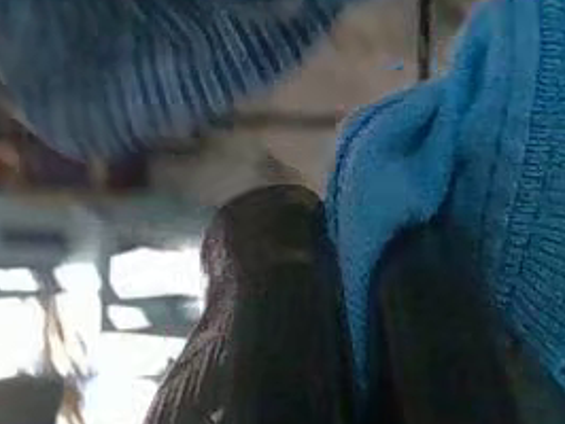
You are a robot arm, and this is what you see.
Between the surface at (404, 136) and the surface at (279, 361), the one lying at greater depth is the surface at (404, 136).
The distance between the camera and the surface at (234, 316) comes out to 7 cm.
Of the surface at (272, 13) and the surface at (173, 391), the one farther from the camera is the surface at (272, 13).
